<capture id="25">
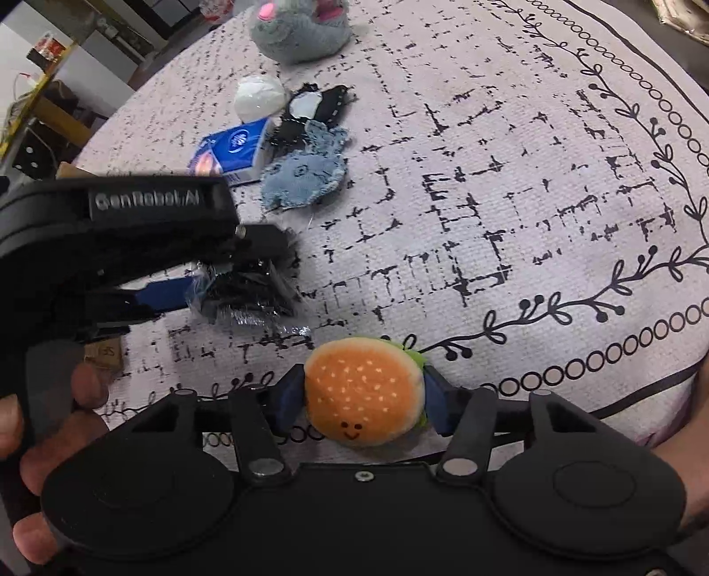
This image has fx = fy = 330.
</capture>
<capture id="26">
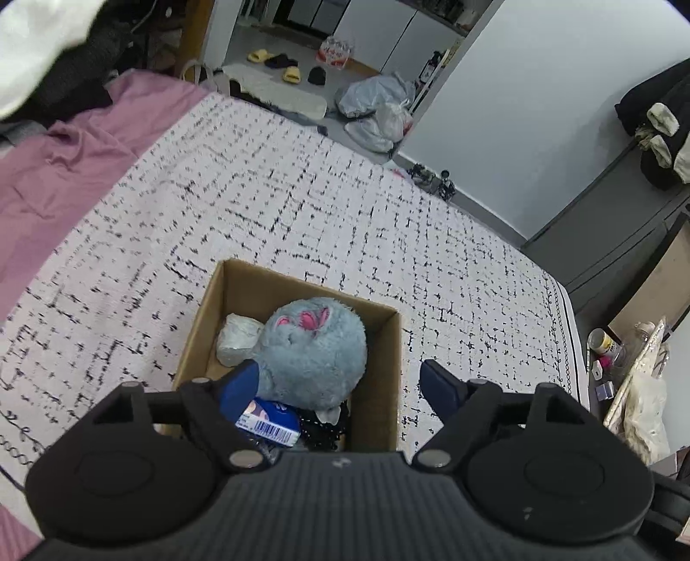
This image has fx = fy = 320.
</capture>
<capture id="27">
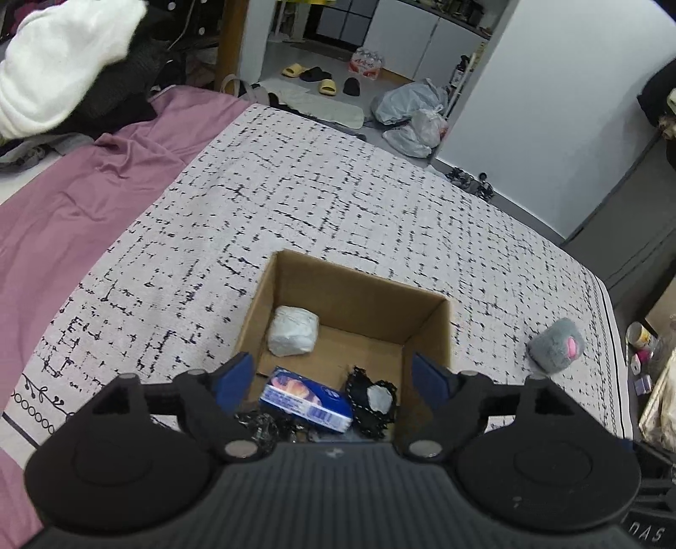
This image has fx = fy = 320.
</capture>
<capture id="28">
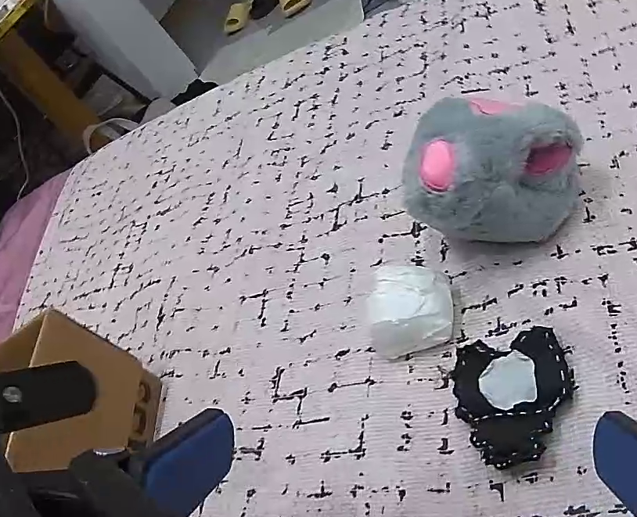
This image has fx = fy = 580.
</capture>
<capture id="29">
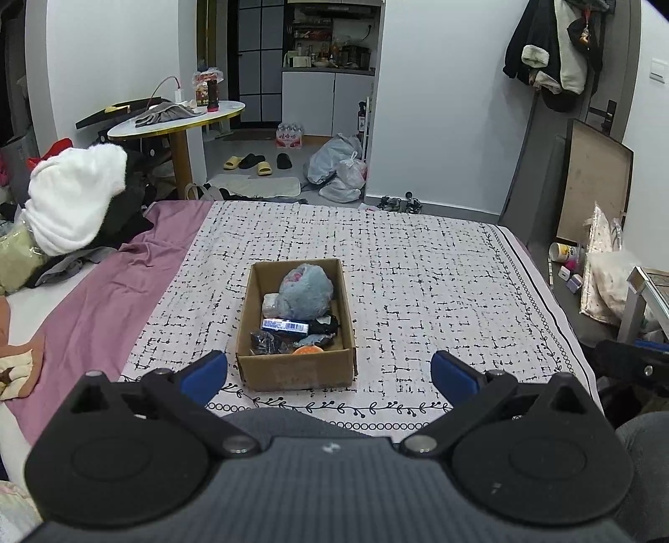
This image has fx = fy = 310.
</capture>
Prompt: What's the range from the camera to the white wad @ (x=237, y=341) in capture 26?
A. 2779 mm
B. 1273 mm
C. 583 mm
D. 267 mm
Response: D. 267 mm

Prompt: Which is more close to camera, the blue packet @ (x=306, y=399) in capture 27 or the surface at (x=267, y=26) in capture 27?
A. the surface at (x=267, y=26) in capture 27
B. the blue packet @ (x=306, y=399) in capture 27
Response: B. the blue packet @ (x=306, y=399) in capture 27

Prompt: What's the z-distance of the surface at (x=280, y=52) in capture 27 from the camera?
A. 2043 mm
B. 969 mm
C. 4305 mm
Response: A. 2043 mm

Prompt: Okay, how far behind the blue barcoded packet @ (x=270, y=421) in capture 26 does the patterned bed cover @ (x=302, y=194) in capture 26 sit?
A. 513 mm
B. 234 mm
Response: B. 234 mm

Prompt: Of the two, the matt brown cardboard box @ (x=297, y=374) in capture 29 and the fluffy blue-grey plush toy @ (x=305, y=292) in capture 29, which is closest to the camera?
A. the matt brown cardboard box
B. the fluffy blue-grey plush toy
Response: A. the matt brown cardboard box

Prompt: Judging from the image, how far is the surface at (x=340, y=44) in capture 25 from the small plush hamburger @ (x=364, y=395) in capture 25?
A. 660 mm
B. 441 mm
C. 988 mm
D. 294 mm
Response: D. 294 mm

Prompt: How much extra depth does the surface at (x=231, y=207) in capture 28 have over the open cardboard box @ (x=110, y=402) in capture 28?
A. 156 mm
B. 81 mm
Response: A. 156 mm

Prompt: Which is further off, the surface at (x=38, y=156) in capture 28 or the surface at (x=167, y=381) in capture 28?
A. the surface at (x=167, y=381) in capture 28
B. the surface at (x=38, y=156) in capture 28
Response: B. the surface at (x=38, y=156) in capture 28

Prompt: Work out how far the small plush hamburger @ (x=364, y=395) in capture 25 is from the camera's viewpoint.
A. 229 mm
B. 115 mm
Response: B. 115 mm

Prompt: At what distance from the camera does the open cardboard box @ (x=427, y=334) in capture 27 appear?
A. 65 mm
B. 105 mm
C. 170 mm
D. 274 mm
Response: D. 274 mm

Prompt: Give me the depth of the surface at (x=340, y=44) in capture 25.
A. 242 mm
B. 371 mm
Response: A. 242 mm

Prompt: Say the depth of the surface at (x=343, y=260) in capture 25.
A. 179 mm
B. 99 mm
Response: A. 179 mm

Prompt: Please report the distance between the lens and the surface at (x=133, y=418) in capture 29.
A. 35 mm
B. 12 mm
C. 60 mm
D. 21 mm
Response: C. 60 mm

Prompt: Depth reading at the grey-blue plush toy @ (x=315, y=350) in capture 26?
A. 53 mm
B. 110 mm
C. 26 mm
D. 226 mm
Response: D. 226 mm

